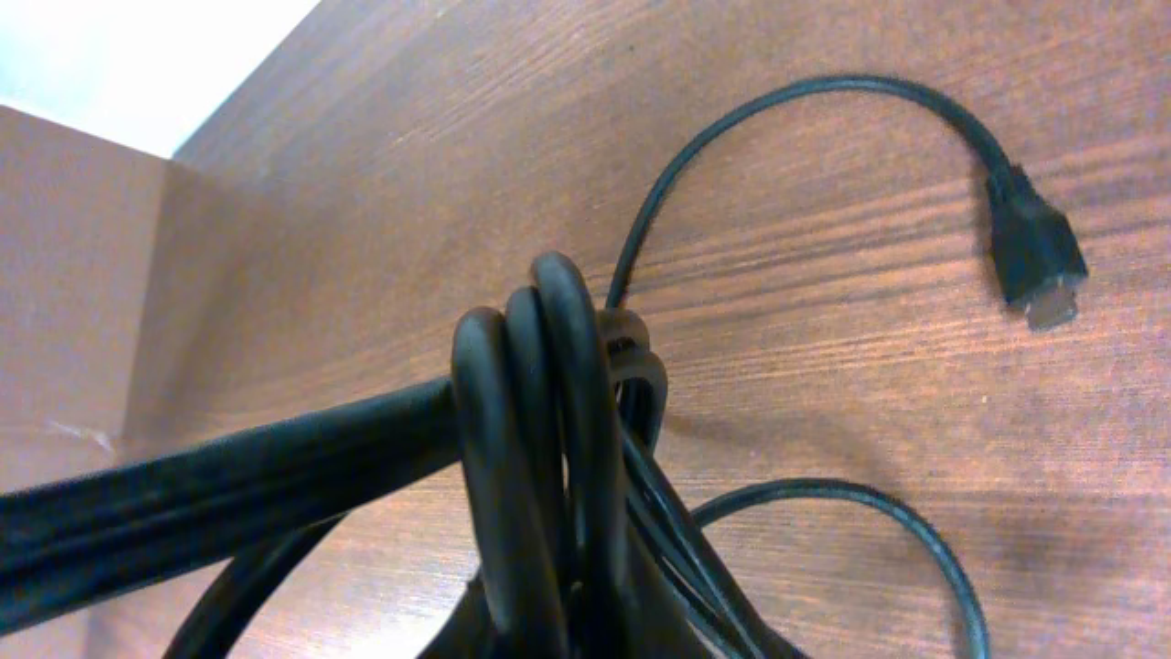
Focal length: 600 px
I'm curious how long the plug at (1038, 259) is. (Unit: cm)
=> 5.1 cm
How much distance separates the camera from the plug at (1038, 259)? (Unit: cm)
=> 17.2 cm
